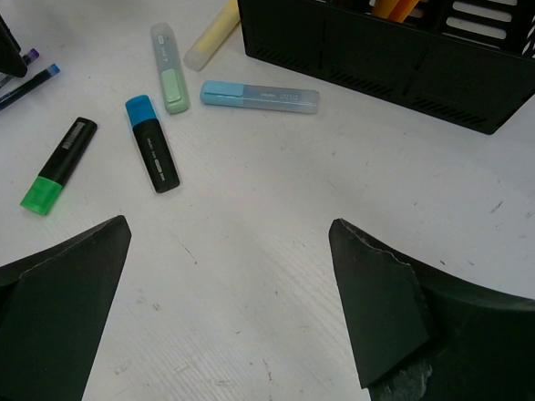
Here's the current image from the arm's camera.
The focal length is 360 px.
Which way, left or right in the camera's view, would the green cap near <44, 191> move if kicked on the side turned toward the blue cap near <138, 107>? -> left
Of the blue-capped black highlighter near <147, 129> or the green cap near <44, 191>, which would a left-moving sweep hit last? -> the green cap
